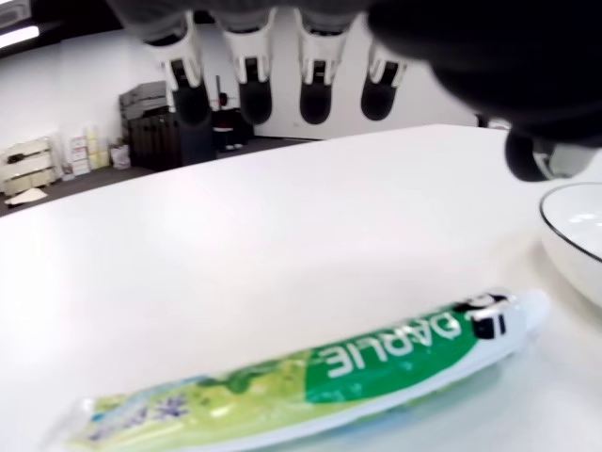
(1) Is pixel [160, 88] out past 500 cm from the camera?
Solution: no
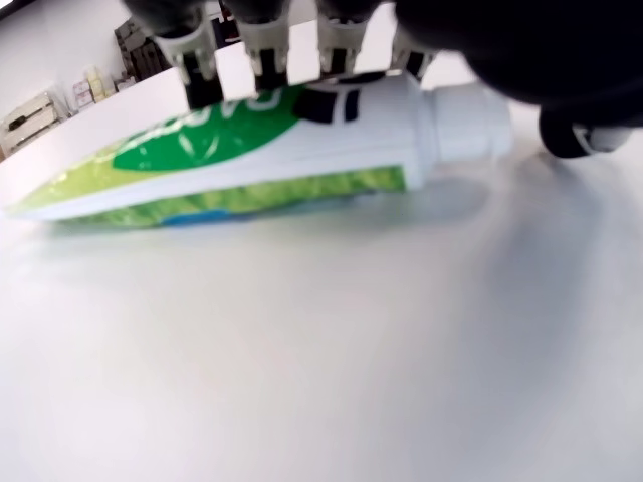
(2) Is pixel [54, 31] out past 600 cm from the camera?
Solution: no
